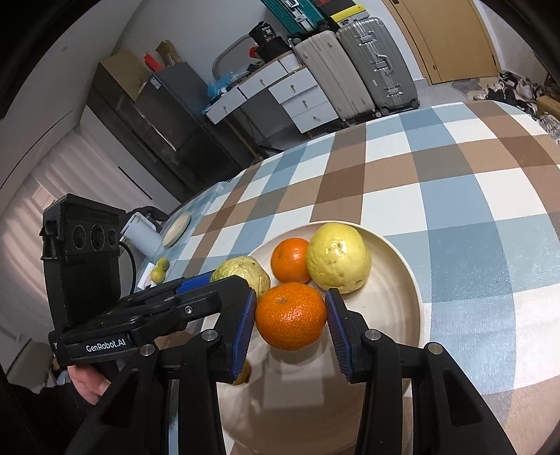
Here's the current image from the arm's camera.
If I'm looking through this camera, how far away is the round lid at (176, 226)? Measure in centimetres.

90.3 centimetres.

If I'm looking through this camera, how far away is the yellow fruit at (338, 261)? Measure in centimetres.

13.6 centimetres.

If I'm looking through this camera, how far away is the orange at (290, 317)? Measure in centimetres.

10.8 centimetres.

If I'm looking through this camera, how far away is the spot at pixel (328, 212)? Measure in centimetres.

24.5 centimetres.

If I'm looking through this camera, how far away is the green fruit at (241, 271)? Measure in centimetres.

14.6 centimetres.

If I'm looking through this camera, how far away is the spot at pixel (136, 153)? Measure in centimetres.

214.5 centimetres.

